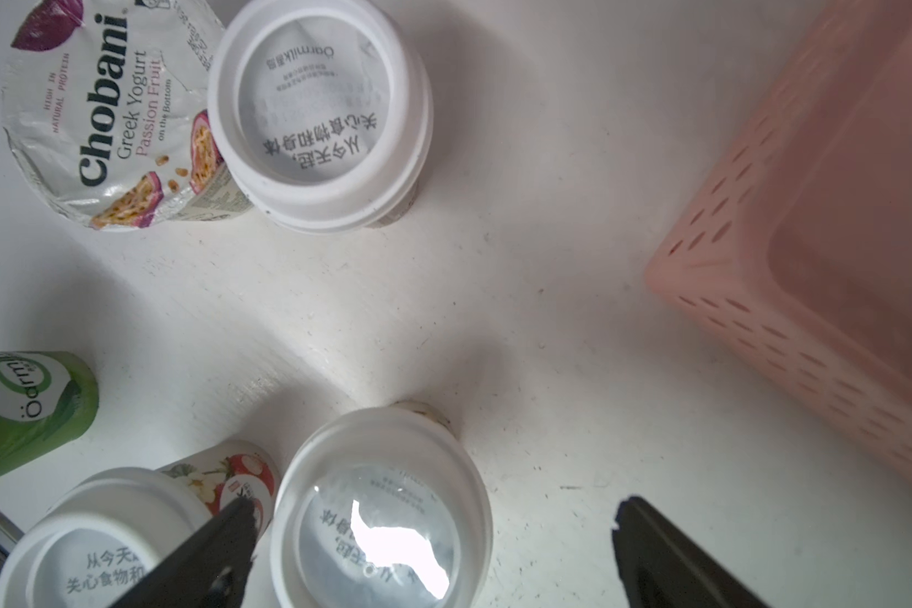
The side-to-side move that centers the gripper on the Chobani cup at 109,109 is 0.127 m left.
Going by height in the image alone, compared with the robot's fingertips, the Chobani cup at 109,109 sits higher.
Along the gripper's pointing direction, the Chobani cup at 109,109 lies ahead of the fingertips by 0.096 m.
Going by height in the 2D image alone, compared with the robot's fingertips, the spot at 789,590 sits lower.
